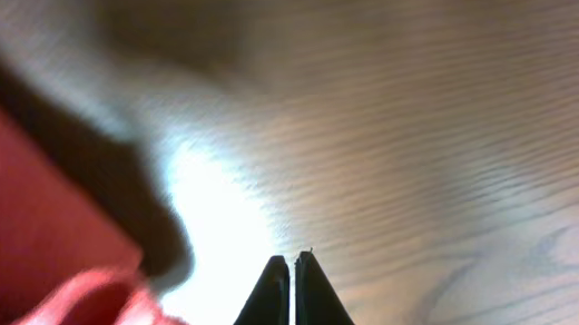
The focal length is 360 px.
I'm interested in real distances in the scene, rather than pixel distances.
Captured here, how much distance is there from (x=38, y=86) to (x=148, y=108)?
0.035 meters

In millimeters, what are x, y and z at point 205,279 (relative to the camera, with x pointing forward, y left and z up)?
(165, 38, -53)

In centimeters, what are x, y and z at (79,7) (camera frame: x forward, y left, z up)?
(11.3, 6.7, 5.0)

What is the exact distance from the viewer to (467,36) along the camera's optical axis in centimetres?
16.4

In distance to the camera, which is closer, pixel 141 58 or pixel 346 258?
pixel 141 58

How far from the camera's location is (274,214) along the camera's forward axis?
0.540 ft

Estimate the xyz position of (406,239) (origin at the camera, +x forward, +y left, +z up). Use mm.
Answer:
(199, -64, -42)

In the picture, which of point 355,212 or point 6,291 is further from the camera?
point 355,212

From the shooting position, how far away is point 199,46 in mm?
128

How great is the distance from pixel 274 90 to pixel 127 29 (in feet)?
0.185

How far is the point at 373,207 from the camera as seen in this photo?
7.17 inches

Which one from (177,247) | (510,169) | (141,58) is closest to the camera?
(141,58)

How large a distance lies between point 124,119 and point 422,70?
0.418 feet

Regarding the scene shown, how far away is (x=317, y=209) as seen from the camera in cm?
17.1

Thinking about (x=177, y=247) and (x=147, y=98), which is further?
(x=177, y=247)

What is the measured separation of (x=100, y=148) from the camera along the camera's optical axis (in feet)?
0.428

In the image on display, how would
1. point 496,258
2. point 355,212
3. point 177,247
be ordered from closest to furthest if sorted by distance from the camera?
point 177,247 → point 355,212 → point 496,258

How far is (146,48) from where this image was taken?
0.123 metres

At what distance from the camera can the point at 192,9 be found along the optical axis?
12.3 centimetres

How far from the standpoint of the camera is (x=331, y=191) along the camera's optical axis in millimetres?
170

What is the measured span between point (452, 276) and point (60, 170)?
8.49 inches

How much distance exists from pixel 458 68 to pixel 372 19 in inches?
2.08

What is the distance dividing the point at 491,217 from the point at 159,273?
187 mm
